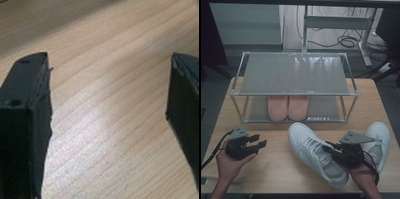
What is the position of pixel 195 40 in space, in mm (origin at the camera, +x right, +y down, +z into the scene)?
(74, -46, 260)

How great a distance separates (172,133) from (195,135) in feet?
0.394

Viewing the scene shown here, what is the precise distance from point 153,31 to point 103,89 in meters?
0.072

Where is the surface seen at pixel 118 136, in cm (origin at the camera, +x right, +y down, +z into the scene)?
(1.1, 2.2, 20.0)

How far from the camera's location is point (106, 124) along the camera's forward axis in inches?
7.96

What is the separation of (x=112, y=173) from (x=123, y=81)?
65 millimetres

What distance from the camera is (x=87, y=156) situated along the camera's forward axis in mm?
189

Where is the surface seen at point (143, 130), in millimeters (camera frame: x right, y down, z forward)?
(27, 19, 205)

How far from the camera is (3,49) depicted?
0.217 metres

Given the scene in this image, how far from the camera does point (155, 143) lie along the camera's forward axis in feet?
0.664

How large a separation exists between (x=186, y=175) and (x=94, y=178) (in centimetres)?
5.4

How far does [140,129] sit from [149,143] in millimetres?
10

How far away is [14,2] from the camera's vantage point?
0.242 metres

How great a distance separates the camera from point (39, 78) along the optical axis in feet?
0.311

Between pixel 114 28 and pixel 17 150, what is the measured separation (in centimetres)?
18.1

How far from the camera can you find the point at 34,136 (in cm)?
8.4

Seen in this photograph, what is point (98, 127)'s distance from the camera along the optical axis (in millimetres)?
200

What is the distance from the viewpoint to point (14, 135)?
81 millimetres
